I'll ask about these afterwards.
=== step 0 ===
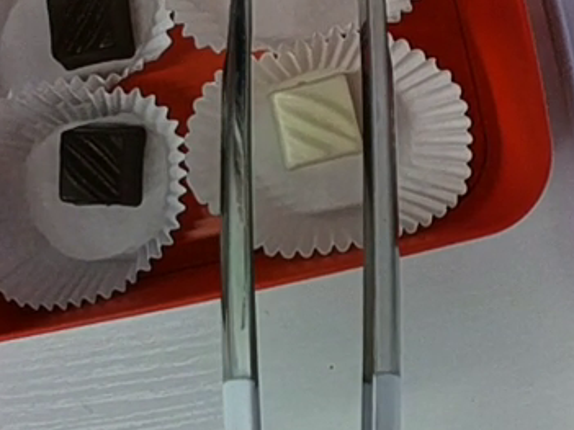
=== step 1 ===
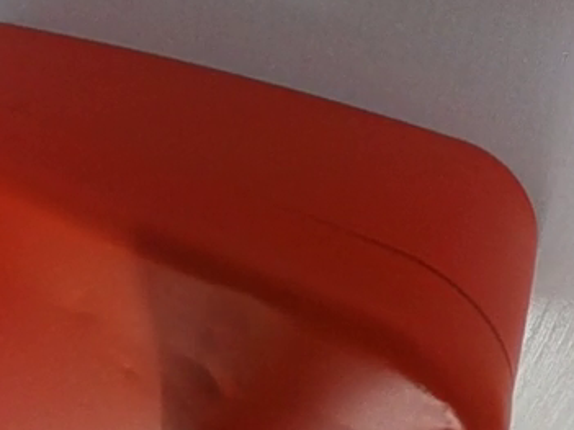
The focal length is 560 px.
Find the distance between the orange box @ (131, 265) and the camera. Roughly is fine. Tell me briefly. Maybe 72 mm.
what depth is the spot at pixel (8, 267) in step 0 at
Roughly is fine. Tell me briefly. Around 172 mm.
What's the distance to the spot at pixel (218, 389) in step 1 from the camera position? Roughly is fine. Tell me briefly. I'd estimate 73 mm.
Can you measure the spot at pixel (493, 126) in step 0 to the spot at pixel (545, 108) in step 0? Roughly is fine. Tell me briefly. ~38 mm
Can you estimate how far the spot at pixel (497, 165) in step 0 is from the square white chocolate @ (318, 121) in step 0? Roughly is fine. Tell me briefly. They're about 56 mm apart.
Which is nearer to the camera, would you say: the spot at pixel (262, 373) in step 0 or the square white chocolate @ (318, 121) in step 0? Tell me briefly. Going with the square white chocolate @ (318, 121) in step 0.
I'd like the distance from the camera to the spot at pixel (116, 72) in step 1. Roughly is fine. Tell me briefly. 119 mm, roughly.
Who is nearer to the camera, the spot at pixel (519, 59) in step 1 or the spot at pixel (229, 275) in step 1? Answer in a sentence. The closer one is the spot at pixel (229, 275) in step 1.
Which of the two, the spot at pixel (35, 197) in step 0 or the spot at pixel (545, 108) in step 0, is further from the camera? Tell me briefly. Farther: the spot at pixel (35, 197) in step 0
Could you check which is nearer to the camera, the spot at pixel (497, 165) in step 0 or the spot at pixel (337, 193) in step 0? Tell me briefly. The spot at pixel (497, 165) in step 0 is closest.
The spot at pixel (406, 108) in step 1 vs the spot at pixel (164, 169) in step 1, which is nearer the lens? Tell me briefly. The spot at pixel (164, 169) in step 1 is in front.
